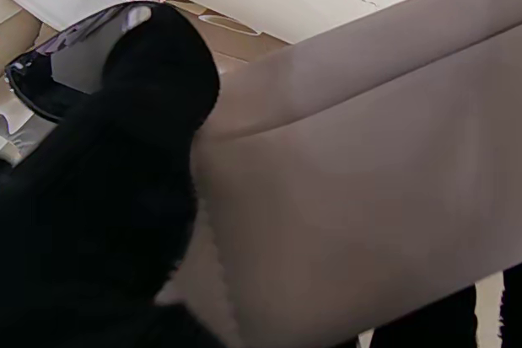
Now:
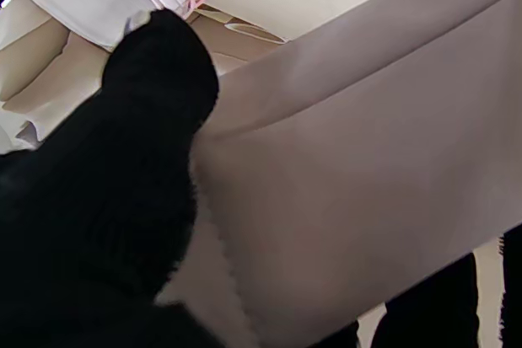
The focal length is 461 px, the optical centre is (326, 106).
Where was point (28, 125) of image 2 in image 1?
out of view
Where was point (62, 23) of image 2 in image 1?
[34, 14]
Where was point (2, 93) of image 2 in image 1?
out of view
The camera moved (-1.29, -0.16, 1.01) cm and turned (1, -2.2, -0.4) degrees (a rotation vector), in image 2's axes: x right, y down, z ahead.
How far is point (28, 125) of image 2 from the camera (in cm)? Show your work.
In image 1: out of view, so can't triangulate
Estimated depth ≈ 81.4 cm
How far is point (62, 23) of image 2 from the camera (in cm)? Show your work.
In image 1: (34, 14)
Lens distortion: small
Without the rotation = (34, 14) rotated by (-1, 2.2, 0.4) degrees = (60, 22)
Disparity in x = 60 − 62 = -2 px, too small to triangulate
Estimated depth ≈ 87.1 cm
